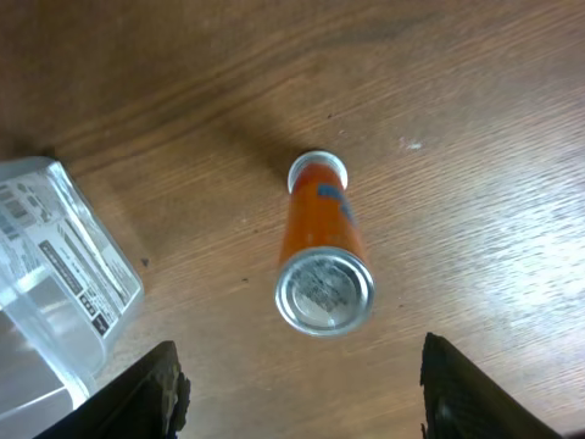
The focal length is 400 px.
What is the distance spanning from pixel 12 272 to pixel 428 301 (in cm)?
23.1

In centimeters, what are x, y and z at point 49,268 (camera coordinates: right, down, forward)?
(-11.7, 2.4, 18.7)

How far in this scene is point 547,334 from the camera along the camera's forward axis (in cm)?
26.7

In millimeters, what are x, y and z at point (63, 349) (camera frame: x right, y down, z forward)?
(-102, 58, 174)

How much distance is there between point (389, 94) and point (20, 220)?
197 millimetres

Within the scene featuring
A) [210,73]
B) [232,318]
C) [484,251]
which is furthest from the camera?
[232,318]

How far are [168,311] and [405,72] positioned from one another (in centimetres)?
21.2

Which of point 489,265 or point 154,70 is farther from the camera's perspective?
point 489,265

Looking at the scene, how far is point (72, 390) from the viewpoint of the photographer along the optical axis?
174mm

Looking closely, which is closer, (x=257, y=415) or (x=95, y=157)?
(x=95, y=157)

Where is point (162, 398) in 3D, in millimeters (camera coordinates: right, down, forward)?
(-28, 38, 84)

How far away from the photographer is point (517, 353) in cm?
27.3

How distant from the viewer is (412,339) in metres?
0.272

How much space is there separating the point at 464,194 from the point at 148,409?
0.213 m

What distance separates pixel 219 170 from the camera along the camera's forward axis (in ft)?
0.772

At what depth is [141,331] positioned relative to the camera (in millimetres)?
277

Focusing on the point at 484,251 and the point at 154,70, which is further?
the point at 484,251

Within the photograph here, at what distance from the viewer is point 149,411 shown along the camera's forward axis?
7.8 centimetres

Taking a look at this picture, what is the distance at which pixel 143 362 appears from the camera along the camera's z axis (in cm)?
8.0

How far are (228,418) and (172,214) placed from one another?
16.8 cm

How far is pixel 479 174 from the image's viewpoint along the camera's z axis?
0.232 m

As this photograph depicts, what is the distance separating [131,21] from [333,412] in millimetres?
290

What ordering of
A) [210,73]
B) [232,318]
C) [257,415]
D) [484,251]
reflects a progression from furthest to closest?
[257,415] > [232,318] > [484,251] > [210,73]
